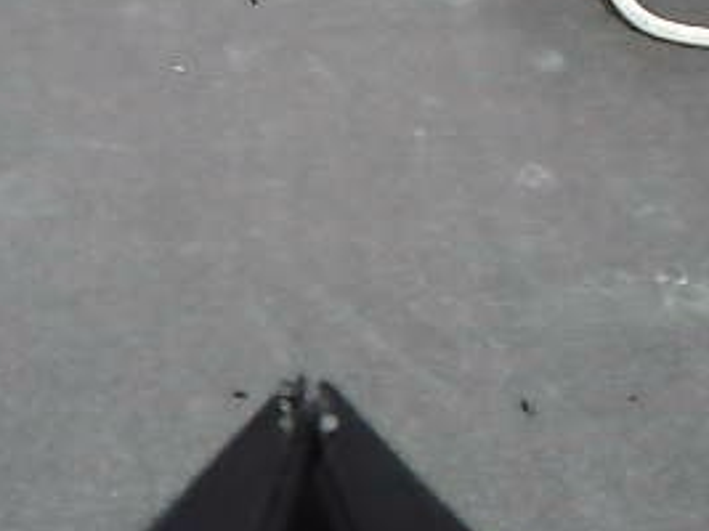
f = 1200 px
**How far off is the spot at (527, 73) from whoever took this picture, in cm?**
45.6 cm

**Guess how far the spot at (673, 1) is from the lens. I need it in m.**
0.515 m

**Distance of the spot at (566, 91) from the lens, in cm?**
44.6 cm

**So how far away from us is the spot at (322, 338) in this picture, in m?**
0.329 m

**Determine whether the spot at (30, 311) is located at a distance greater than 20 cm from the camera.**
yep

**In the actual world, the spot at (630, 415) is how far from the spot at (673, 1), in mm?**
263 mm

